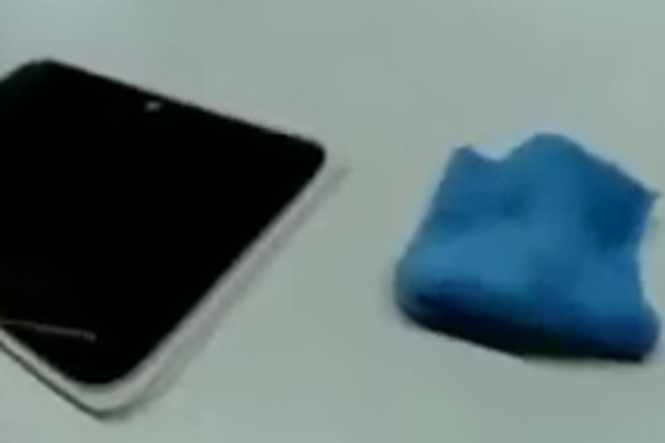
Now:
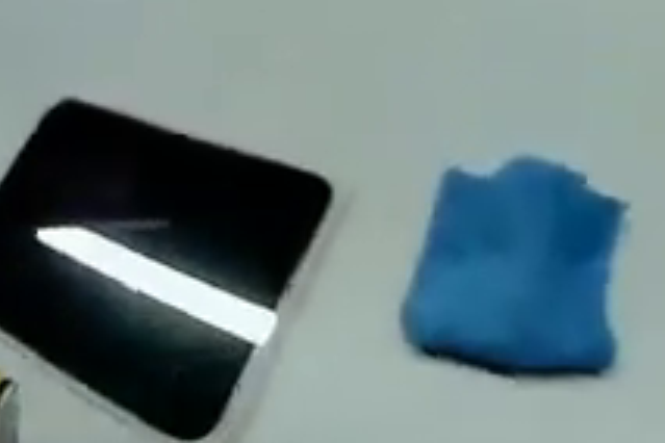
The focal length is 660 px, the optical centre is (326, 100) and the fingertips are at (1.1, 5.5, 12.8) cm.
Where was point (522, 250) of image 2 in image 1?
[544, 216]
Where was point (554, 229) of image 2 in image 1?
[582, 202]
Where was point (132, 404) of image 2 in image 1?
[31, 337]
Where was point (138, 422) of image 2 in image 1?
[33, 358]
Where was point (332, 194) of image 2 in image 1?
[325, 160]
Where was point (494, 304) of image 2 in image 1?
[510, 260]
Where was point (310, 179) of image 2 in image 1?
[302, 144]
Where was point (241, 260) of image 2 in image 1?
[207, 211]
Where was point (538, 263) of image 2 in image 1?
[564, 231]
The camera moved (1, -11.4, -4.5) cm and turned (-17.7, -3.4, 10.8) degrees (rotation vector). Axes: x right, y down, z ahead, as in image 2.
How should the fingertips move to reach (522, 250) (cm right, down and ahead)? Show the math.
In image 1: (544, 216)
Lens distortion: small
With the camera's turn undone = (544, 216) rotated by (17.7, 3.4, -10.8) degrees = (588, -36)
Disparity in y = -36 - 250 = -286 px
Pixels from centre = -36 - 100 = -136 px
Depth = (focal length * move down - pixels from centre * move ahead) / disparity = (660 * (-11.4) - (-136) * (-4.5)) / (-286) = (-7524 - 612) / (-286) = -8136 / (-286) = 28.4 cm
Right of the camera ≈ 8.9 cm
Down from the camera ≈ 6.8 cm
From the fingertips = (right, down, depth) - fingertips = (8.9, 6.8, 28.4) - (1.1, 5.5, 12.8) = (7.8, 1.3, 15.6) cm
Would closing now pinch that exact spot? no
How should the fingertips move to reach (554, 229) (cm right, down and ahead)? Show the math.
In image 1: (582, 202)
Lens distortion: significant, but it mostly cancels in the depth
With the camera's turn undone = (582, 202) rotated by (17.7, 3.4, -10.8) degrees = (627, -58)
Disparity in y = -58 - 229 = -287 px
Pixels from centre = -58 - 100 = -158 px
Depth = (focal length * move down - pixels from centre * move ahead) / disparity = (660 * (-11.4) - (-158) * (-4.5)) / (-287) = (-7524 - 711) / (-287) = -8235 / (-287) = 28.7 cm
Right of the camera ≈ 10.5 cm
Down from the camera ≈ 6.0 cm
From the fingertips = (right, down, depth) - fingertips = (10.5, 6.0, 28.7) - (1.1, 5.5, 12.8) = (9.4, 0.5, 15.9) cm
Would closing now pinch that exact spot? no
